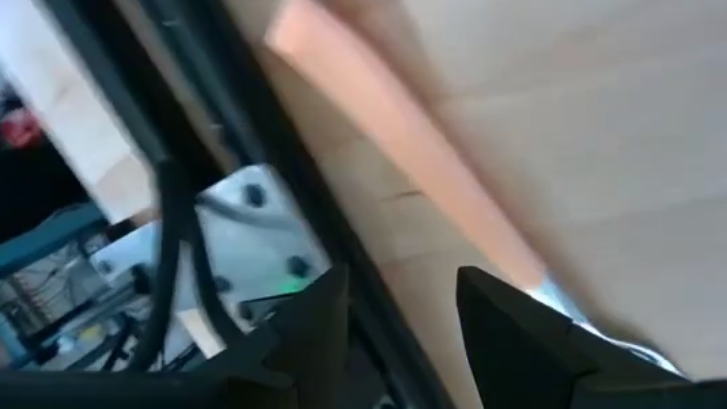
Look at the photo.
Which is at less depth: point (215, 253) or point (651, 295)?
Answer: Point (651, 295)
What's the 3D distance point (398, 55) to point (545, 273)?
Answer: 88 mm
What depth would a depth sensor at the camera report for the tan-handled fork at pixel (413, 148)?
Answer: 143 mm
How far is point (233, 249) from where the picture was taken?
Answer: 197 mm
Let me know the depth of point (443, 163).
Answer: 143 mm
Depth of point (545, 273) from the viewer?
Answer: 150 mm
